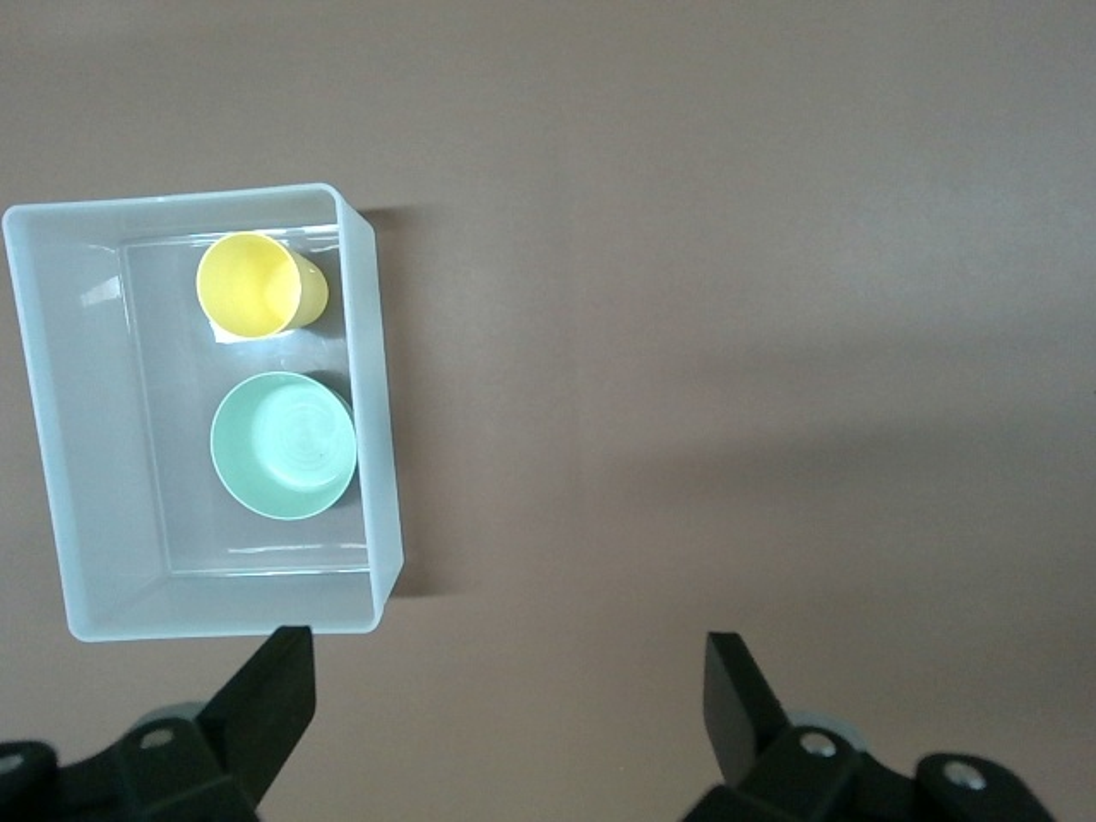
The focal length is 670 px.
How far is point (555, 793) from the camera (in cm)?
60.7
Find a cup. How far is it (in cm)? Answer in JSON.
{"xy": [257, 285], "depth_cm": 52.4}
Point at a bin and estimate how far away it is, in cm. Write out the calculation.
Location: (69, 428)
Edges: (185, 196), (225, 636)
Size in pixels = √((225 - 185)² + (636 - 196)²) = 442 px
Physical size ≈ 32.1 cm
Distance from the camera = focal length · physical size / size in pixels = 670 · 32.1 / 442 = 48.7 cm
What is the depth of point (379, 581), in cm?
50.1
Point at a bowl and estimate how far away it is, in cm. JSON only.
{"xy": [285, 447], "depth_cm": 57.2}
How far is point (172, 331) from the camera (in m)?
0.566
